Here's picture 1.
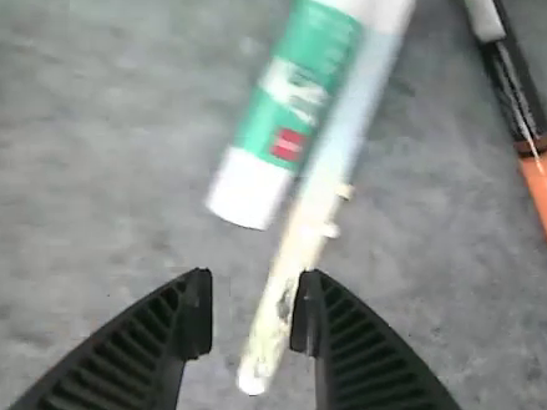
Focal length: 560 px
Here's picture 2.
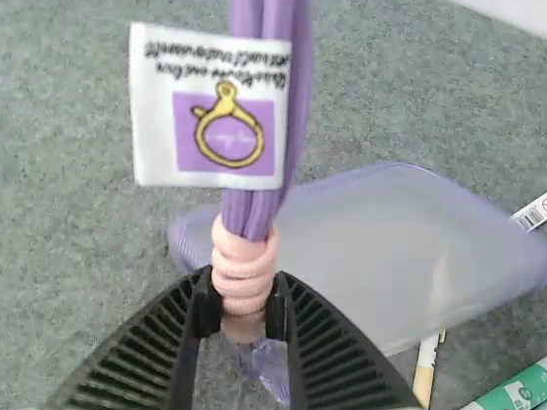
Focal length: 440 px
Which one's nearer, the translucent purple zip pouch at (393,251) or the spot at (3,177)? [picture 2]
The translucent purple zip pouch at (393,251)
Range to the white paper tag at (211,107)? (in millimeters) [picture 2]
84 mm
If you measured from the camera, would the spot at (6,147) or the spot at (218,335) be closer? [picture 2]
The spot at (218,335)
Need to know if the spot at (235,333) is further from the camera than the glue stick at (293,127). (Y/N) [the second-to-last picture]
Y
